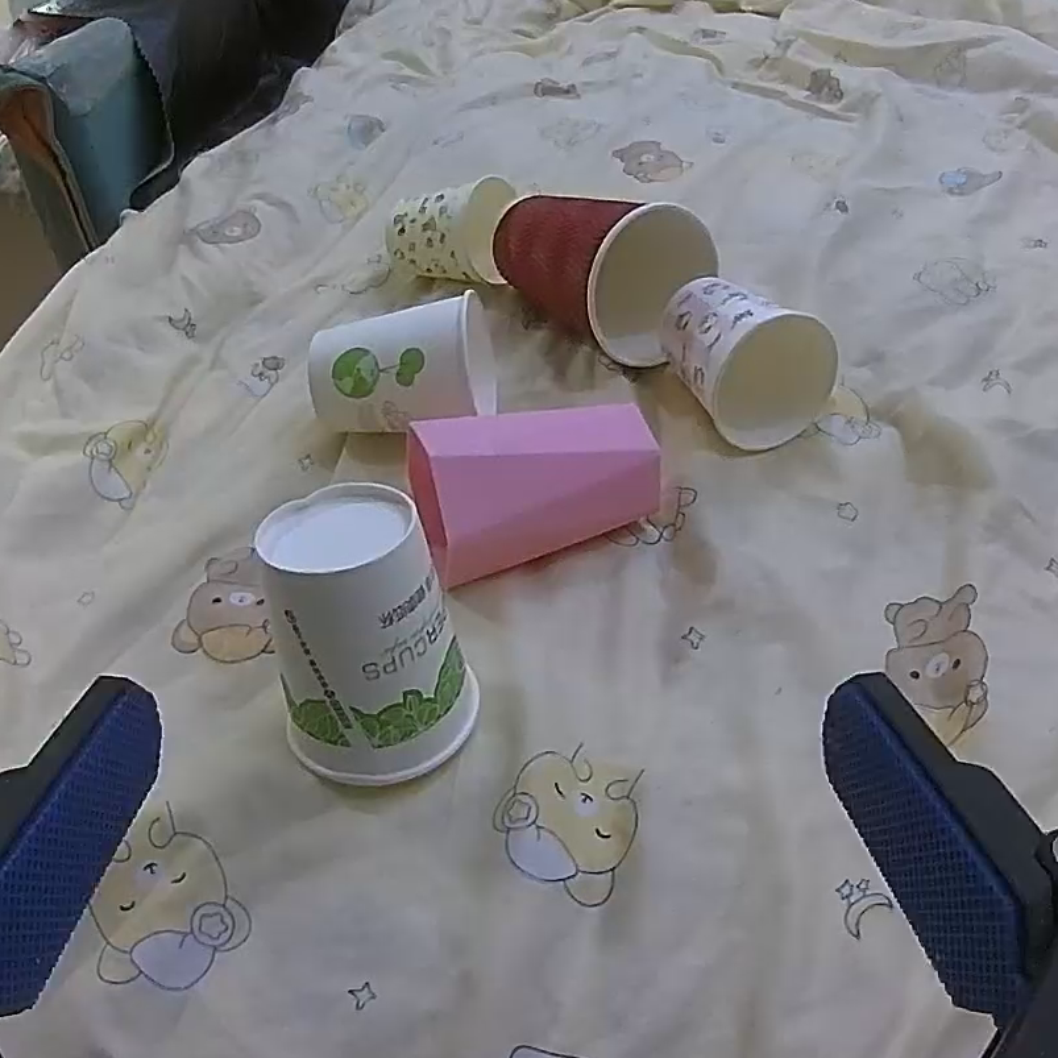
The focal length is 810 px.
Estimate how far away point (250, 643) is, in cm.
31.8
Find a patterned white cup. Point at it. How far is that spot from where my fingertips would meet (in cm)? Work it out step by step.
Where the fingertips would meet: pixel (497, 675), depth ≈ 12.9 cm
Patterned white cup: pixel (760, 364), depth ≈ 34.2 cm
Forward = object depth − fingertip depth = 34.2 − 12.9 = 21.3 cm
Right of the fingertips ≈ 11.8 cm
Down from the fingertips ≈ -7.5 cm
Straight-line distance = √(forward² + right² + down²) = √(21.3² + 11.8² + (-7.5)²) = 25.5 cm
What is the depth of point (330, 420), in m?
0.388
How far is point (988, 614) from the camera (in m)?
0.266
